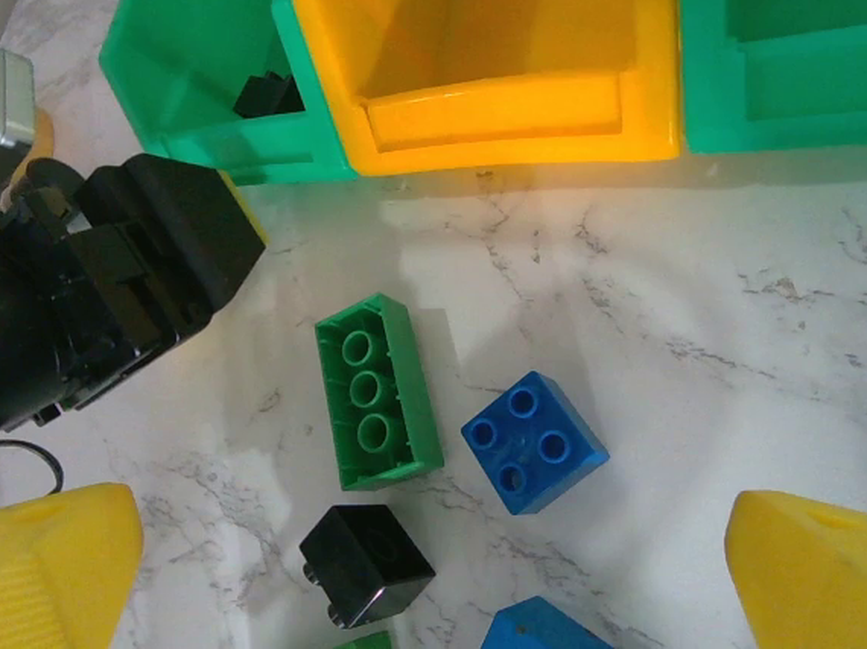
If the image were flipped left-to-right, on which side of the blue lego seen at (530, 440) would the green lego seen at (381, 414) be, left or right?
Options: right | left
right
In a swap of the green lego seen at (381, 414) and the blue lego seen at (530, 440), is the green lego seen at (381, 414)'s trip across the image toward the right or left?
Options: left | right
right
